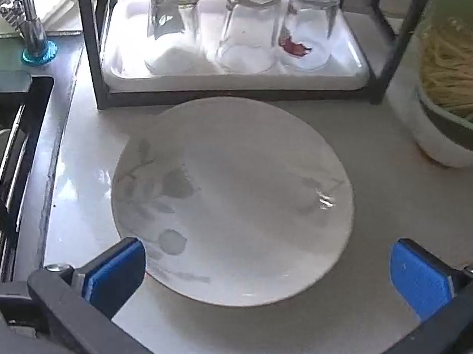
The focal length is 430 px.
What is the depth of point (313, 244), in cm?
31.7
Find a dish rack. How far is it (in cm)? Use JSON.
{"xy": [246, 56], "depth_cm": 42.9}
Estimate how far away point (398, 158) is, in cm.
40.7
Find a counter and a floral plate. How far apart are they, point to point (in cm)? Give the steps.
Counter: pixel (428, 209), depth ≈ 37.6 cm
Floral plate: pixel (233, 202), depth ≈ 34.5 cm
Difference in the image plane ≈ 17.9 cm
Depth difference = 37.6 - 34.5 = 3.1 cm
Total distance = √(difference in the image plane² + depth difference²) = √(17.9² + 3.1²) = 18.2 cm
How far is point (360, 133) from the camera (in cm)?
41.8
